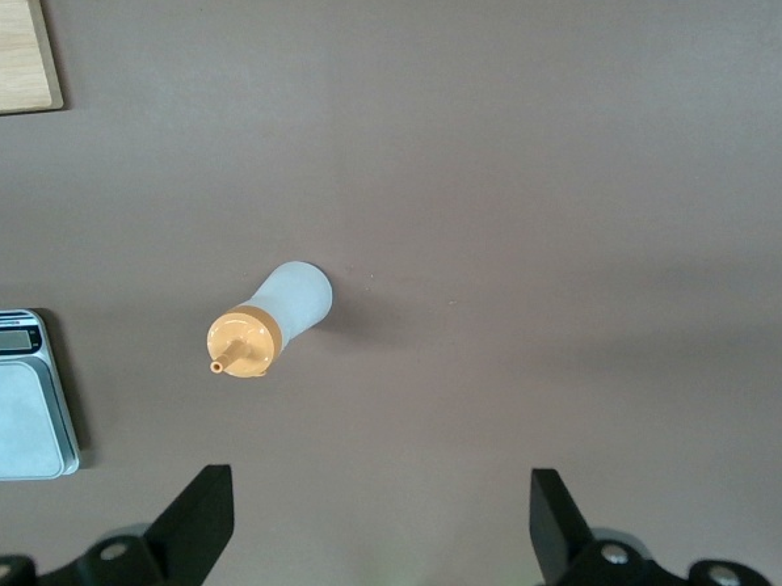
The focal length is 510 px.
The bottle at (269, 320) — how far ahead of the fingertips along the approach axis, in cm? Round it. 23
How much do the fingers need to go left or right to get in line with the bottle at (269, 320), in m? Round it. left by 0.10
